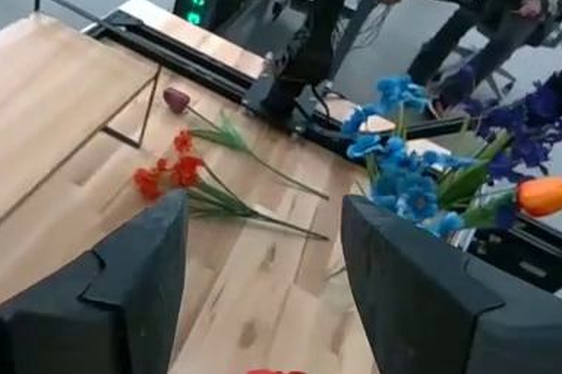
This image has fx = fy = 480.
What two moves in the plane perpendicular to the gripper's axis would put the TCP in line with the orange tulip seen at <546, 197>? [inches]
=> right by 11.0 in, down by 5.7 in
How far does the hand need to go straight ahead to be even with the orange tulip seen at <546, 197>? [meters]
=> 0.288 m
